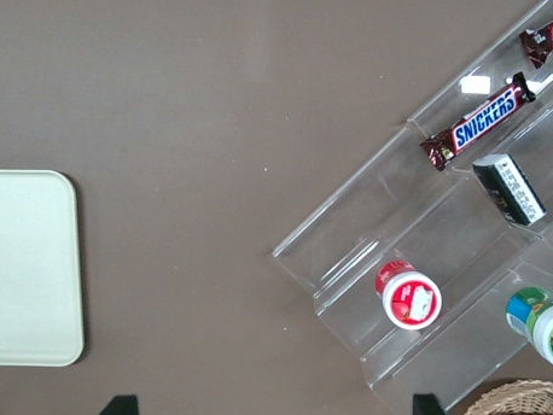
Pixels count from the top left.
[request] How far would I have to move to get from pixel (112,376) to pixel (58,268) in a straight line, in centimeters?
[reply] Roughly 16.0 centimeters
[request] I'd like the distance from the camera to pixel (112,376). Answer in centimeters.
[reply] Roughly 64.5 centimeters
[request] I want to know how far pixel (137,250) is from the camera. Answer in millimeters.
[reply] Roughly 626 millimeters
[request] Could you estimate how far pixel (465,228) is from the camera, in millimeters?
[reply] Roughly 584 millimeters
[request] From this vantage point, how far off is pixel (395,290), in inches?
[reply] Roughly 15.7 inches
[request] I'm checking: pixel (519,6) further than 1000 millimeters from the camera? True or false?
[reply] False
